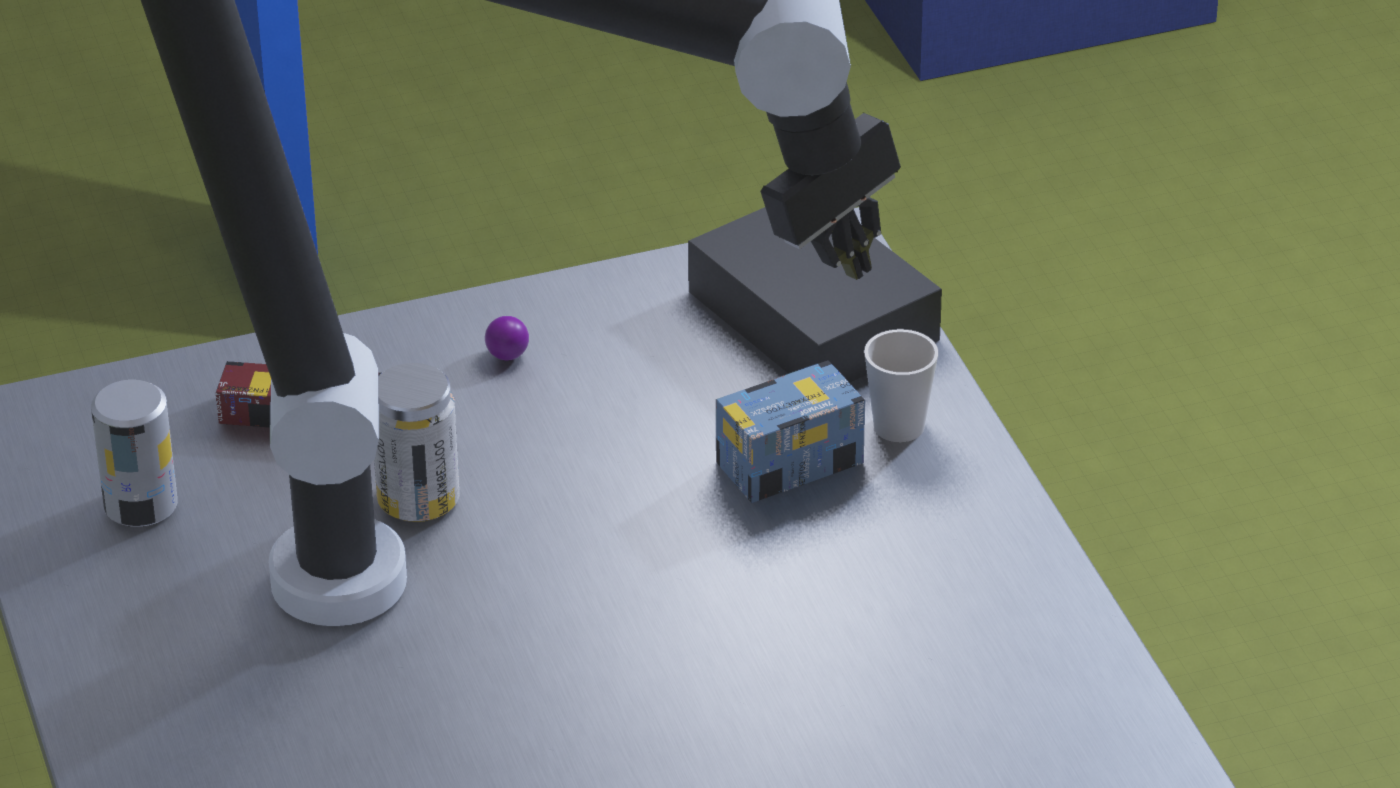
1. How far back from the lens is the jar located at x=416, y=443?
3.53 meters.
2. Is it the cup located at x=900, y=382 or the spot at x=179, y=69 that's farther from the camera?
The cup located at x=900, y=382.
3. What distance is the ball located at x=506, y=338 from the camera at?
3.75 meters.
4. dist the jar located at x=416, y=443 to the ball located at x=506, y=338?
0.25 meters.
